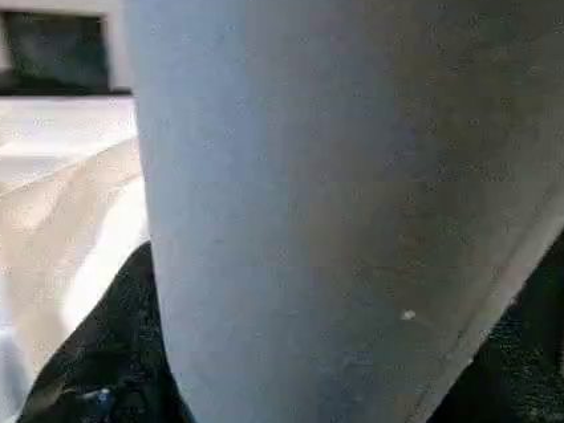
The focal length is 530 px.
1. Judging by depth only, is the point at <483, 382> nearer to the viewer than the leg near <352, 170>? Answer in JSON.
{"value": false}
